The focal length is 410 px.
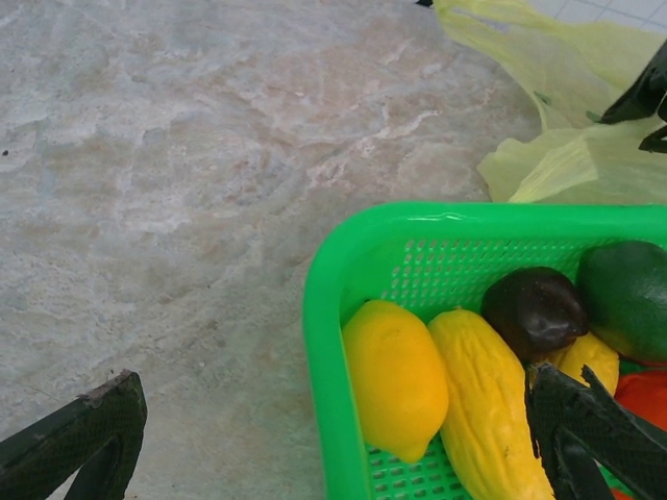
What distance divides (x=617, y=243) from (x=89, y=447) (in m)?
0.290

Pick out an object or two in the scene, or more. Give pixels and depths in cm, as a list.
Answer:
- long yellow fruit [490, 411]: 22.1 cm
- lemon [395, 376]: 20.8 cm

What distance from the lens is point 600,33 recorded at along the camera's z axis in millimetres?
419

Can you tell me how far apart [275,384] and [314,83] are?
11.26 inches

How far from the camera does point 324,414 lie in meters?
0.163

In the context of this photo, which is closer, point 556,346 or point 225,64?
point 556,346

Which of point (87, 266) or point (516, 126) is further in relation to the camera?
point (516, 126)

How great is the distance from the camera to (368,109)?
1.304 feet

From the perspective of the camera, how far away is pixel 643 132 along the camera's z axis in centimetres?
34.4

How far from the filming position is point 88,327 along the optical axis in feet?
0.797

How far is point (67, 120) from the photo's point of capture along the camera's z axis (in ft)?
1.017

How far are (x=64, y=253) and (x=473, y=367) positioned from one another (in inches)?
10.37

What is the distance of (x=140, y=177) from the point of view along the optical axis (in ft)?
0.987

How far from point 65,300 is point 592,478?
10.73 inches

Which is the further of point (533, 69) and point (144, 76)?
point (533, 69)

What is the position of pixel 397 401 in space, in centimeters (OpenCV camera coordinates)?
(3.3, 7.5, 20.4)

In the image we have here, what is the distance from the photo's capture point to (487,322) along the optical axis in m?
0.259

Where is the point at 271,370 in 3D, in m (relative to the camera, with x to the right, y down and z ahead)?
(-0.038, 0.074, 0.257)
